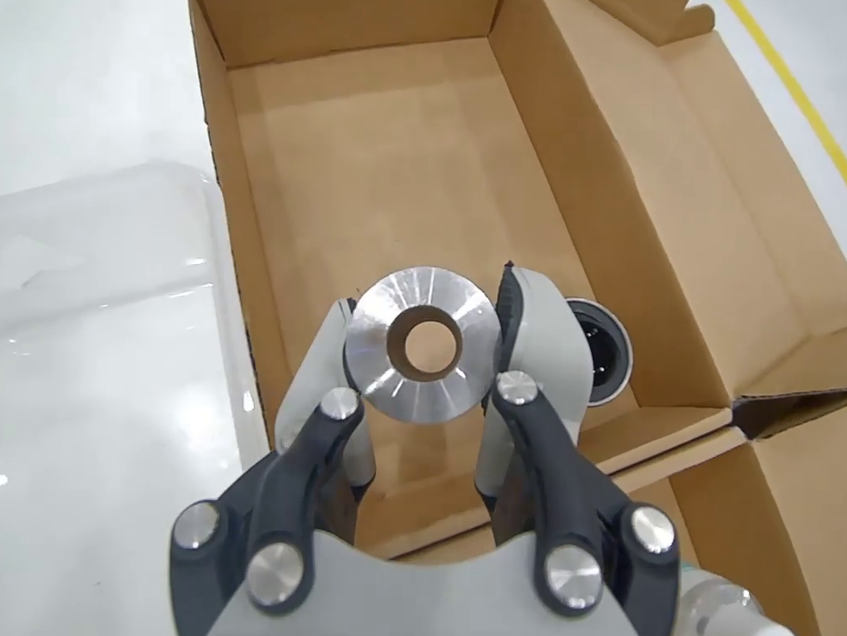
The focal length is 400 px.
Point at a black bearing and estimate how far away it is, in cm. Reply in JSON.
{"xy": [611, 359], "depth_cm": 18.8}
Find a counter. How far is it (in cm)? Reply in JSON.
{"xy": [48, 42], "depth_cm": 27.2}
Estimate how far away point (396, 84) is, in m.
0.297
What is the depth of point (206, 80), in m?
0.215
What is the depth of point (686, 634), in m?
0.133
